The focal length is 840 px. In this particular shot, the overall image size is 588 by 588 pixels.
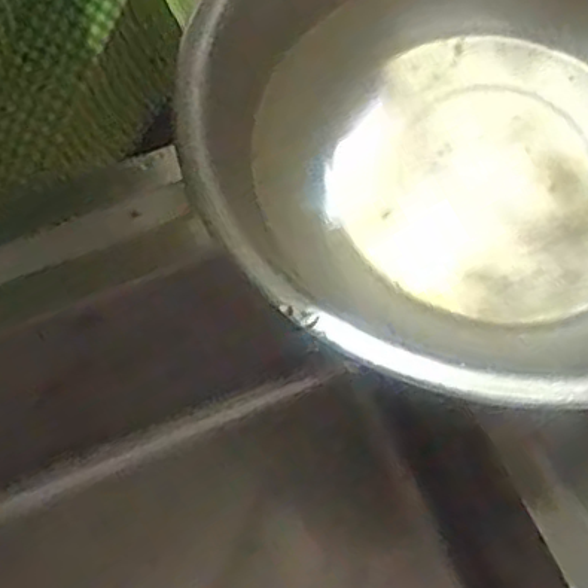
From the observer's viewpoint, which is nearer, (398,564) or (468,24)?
(468,24)

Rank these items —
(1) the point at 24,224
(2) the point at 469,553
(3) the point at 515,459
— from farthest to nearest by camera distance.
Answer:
(1) the point at 24,224 > (2) the point at 469,553 > (3) the point at 515,459

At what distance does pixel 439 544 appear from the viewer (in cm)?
51.2

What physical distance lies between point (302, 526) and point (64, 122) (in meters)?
0.309

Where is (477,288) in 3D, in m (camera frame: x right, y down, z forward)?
(0.083, -0.003, 0.379)

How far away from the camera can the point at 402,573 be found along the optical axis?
514 mm

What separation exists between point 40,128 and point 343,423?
27.8 centimetres

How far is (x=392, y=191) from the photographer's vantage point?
1.303 feet

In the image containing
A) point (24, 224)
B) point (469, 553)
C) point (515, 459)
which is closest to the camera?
point (515, 459)

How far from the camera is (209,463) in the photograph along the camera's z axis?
0.549m

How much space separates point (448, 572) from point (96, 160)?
355mm

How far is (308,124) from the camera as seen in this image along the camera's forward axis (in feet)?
1.336

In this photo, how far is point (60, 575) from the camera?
20.35 inches

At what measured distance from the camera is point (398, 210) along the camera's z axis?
393 mm

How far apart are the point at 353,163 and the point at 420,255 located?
5.6 cm

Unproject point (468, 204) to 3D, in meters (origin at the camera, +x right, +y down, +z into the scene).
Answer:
(0.084, -0.043, 0.397)

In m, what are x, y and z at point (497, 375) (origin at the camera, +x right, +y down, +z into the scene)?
(0.070, 0.028, 0.289)

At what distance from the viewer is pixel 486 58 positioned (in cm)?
42.3

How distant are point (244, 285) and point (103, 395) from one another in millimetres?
111

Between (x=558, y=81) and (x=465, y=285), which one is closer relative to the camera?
(x=465, y=285)

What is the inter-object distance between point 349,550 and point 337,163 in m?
0.254

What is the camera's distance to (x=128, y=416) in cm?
52.7

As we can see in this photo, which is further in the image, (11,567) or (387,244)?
(11,567)
